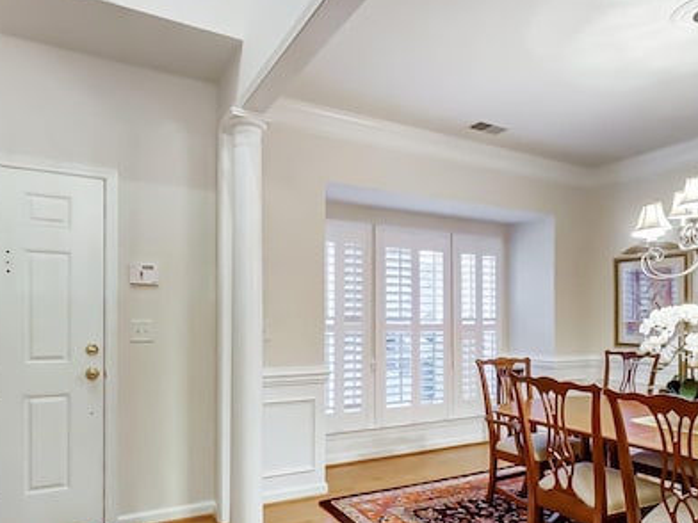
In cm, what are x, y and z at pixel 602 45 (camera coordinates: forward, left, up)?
(291, -141, 119)

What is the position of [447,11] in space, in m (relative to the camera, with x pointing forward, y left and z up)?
(2.67, -0.50, 1.24)

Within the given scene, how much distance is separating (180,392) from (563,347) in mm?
3645

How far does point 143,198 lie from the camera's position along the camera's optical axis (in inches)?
126

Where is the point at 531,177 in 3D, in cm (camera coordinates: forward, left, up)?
(495, -175, 79)

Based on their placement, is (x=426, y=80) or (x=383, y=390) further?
(x=383, y=390)

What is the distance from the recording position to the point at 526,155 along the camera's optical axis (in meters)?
4.87

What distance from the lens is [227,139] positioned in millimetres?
3267

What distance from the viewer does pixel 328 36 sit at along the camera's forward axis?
219 cm

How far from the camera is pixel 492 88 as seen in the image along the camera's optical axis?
3.52 metres

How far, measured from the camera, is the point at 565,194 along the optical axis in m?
5.15

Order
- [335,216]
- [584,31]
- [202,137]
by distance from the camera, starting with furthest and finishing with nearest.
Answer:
[335,216], [202,137], [584,31]

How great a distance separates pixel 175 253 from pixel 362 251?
73.9 inches

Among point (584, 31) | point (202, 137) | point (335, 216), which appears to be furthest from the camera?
point (335, 216)

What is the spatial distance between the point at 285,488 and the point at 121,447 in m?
1.12

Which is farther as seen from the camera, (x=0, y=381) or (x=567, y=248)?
(x=567, y=248)

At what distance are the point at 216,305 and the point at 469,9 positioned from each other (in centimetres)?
220

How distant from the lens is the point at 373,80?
3468 millimetres

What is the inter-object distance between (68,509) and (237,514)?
3.21 feet

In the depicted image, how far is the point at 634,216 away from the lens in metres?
4.88

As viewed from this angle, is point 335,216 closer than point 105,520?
No

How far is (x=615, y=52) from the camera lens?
2.98 metres

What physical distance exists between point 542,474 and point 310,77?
2.83 m
